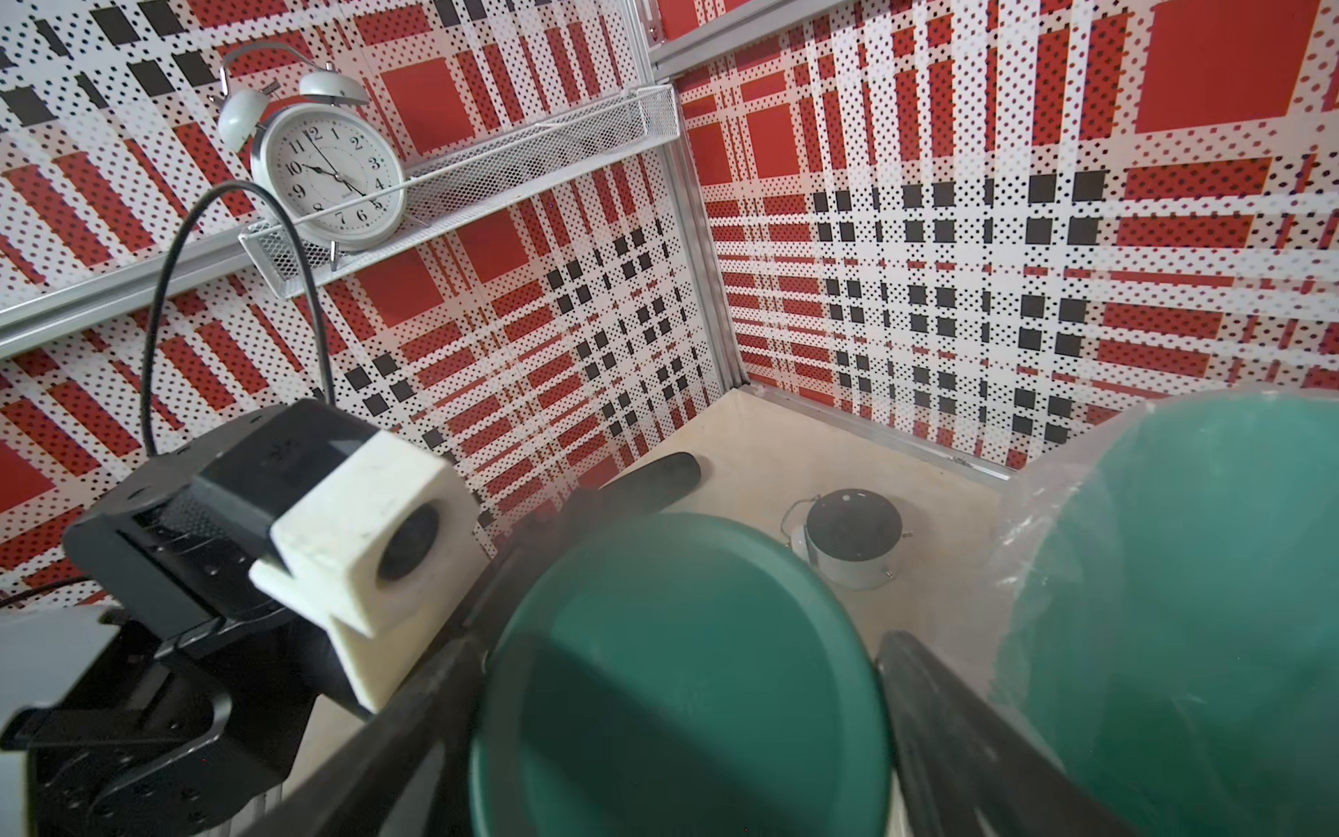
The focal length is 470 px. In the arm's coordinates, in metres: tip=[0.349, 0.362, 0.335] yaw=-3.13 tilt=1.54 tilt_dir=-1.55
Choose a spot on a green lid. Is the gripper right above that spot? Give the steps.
Green lid: at (682, 689)
Going straight down, the gripper lands at: (676, 679)
Error right in the picture ≈ 0.003 m
Error up in the picture ≈ -0.005 m
Picture right, in the arm's axes = (cos(yaw), sin(yaw)) = (cos(-3.13), sin(-3.13)) = (-1.000, -0.012)
Picture up, in the arm's axes = (-sin(yaw), cos(yaw)) = (0.012, -1.000)
Move = error right · picture right + error up · picture up = 0.003 · (-1.000, -0.012) + (-0.005) · (0.012, -1.000) = (-0.003, 0.005) m
Goal = tip + move = (0.349, 0.362) + (-0.003, 0.005) = (0.346, 0.367) m
Length of the move = √((-0.003)² + 0.005²) = 0.006 m
Lined up (within 0.02 m)? 0.006 < 0.02, so yes
